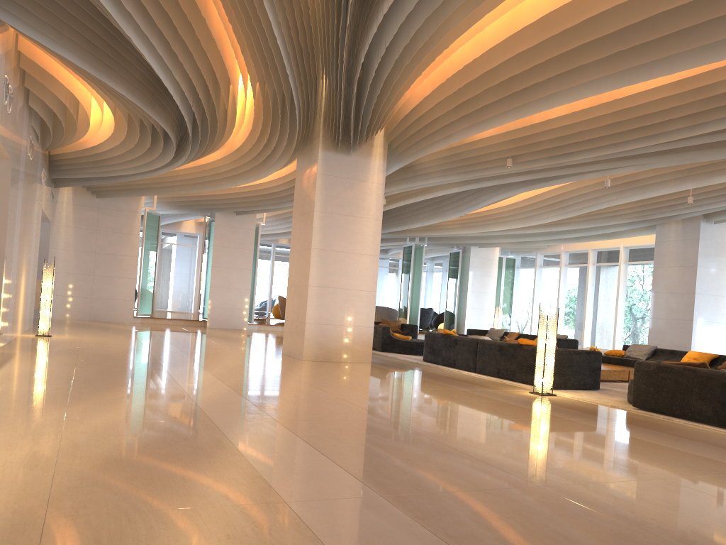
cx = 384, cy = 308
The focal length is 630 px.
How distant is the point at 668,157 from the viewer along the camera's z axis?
9.42m

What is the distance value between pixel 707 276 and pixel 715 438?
9.98 meters

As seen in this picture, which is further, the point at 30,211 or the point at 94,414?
the point at 30,211

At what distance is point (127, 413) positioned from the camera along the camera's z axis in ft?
15.8

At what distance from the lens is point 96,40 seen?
7270 millimetres

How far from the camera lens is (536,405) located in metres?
7.10

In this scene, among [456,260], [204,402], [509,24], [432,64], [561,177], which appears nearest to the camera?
[204,402]

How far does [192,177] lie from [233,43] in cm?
785

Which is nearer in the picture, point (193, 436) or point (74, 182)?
point (193, 436)

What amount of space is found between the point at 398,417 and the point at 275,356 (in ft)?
18.5

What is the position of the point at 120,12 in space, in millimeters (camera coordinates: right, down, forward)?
(-2559, -2864, 6080)

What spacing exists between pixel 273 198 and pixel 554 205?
7332mm

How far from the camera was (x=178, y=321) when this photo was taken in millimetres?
19072

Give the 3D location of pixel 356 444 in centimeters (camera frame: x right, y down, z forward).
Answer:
(-20, 94, 434)

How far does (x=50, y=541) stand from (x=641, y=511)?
2.74 meters

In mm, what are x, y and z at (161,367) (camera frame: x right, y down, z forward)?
(-2817, 745, 7926)

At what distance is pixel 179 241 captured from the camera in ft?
85.5

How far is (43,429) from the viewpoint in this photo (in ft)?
13.4

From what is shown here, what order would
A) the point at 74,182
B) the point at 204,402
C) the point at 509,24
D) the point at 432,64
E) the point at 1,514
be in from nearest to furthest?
1. the point at 1,514
2. the point at 204,402
3. the point at 509,24
4. the point at 432,64
5. the point at 74,182

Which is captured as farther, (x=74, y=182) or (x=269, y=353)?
(x=74, y=182)

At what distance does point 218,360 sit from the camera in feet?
31.1

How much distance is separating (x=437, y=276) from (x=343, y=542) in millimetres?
28266

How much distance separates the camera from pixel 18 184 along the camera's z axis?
9439 mm
